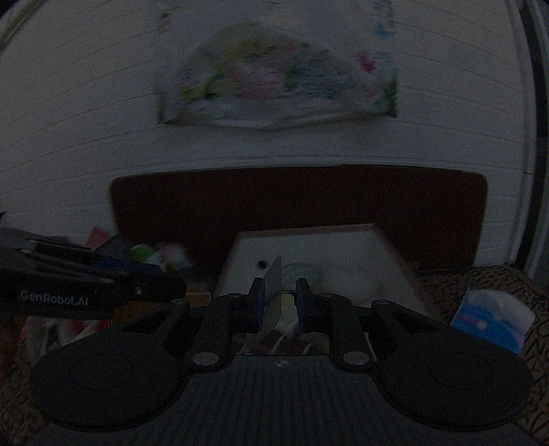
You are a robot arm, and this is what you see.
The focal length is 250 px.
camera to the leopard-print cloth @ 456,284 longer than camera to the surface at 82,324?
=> Yes.
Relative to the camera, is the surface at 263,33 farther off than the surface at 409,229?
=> No.
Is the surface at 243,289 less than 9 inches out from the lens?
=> No.
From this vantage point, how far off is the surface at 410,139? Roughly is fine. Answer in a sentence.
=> The surface at 410,139 has a depth from the camera of 18 inches.
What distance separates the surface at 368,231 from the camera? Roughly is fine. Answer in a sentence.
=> The surface at 368,231 lies at roughly 19 inches from the camera.
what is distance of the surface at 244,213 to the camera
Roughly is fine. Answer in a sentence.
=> The camera is separated from the surface at 244,213 by 19 inches.
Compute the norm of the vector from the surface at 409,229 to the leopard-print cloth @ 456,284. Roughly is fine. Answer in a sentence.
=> Taking depth into account, the surface at 409,229 and the leopard-print cloth @ 456,284 are 7 inches apart.
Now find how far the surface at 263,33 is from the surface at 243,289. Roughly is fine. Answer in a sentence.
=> The straight-line distance between the surface at 243,289 and the surface at 263,33 is 18 inches.
